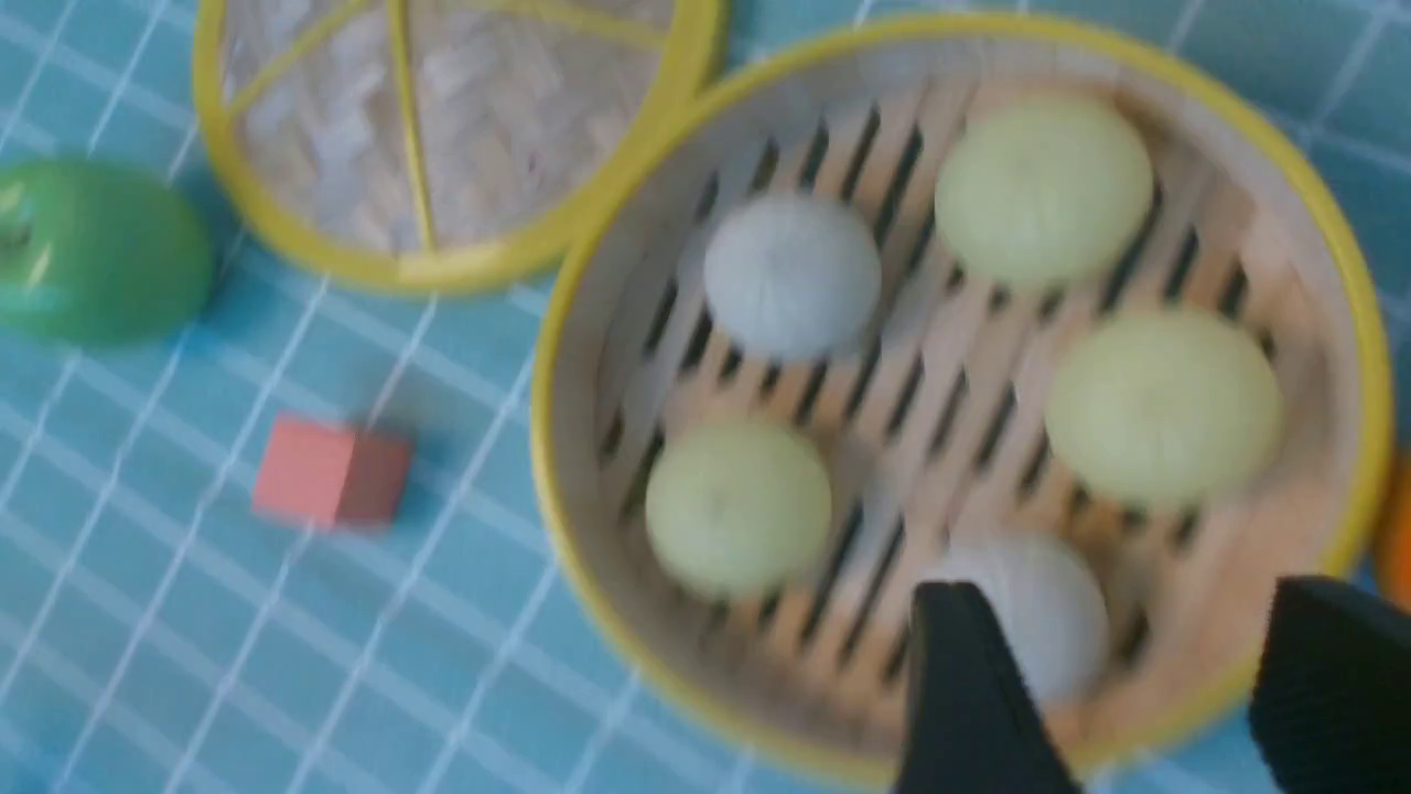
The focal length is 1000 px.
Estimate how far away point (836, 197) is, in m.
0.316
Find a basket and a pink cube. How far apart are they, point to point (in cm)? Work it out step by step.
Basket: pixel (835, 122), depth ≈ 31.4 cm
Pink cube: pixel (335, 470), depth ≈ 36.0 cm
Difference across the image ≈ 20.7 cm
Depth difference = 36.0 - 31.4 = 4.6 cm
Straight-line distance = √(difference across the image² + depth difference²) = √(20.7² + 4.6²) = 21.2 cm
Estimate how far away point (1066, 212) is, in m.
0.263
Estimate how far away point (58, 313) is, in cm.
36.0
